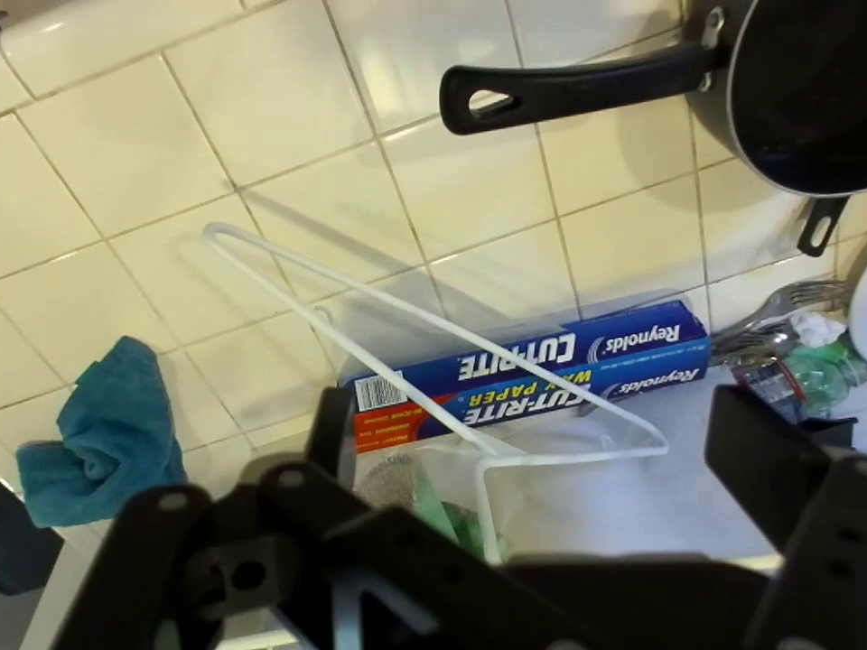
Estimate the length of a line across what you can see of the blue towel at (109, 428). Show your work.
True size ≈ 15.3 cm
Opposite edges: (17, 451), (170, 414)
Size in the image = √((170 - 17)² + (451 - 414)²) = 157 px
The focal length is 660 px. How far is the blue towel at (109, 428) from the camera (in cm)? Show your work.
Depth = focal length · true size / size in the image = 660 · 15.3 / 157 = 64.3 cm
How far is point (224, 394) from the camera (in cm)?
62.0
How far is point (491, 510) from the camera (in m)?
0.664
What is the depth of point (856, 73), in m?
0.475
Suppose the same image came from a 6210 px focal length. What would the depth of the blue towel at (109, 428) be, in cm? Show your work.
Depth = focal length · true size / size in the image = 6210 · 15.3 / 157 = 605.2 cm
